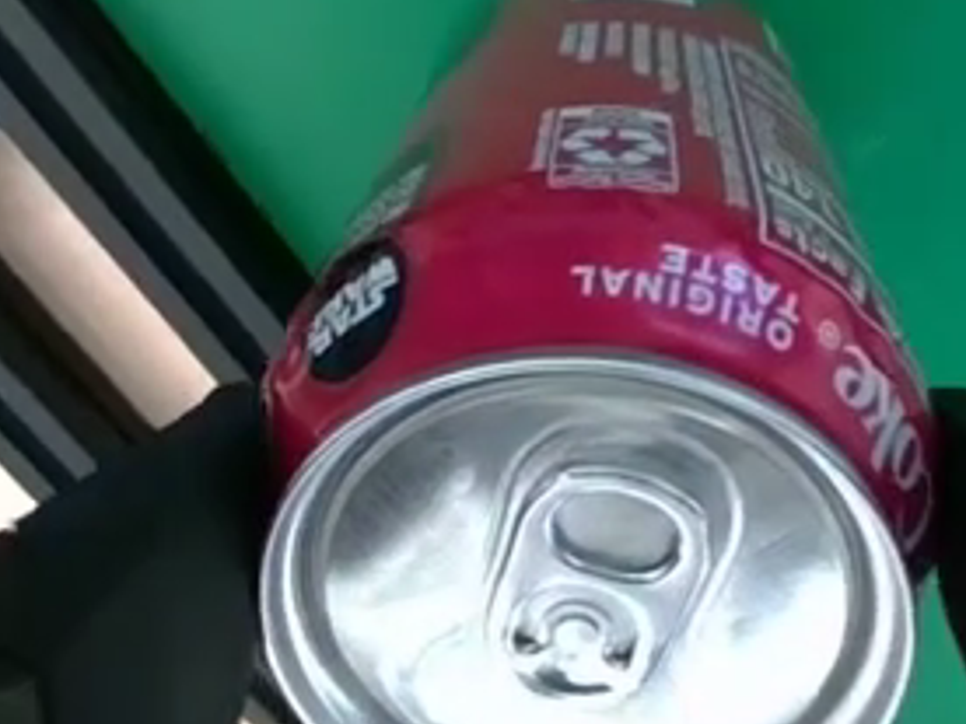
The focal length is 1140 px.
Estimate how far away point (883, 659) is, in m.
0.090
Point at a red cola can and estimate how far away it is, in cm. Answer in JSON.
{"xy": [603, 428], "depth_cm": 8.6}
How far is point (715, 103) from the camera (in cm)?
11.7
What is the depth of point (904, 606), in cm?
8.8
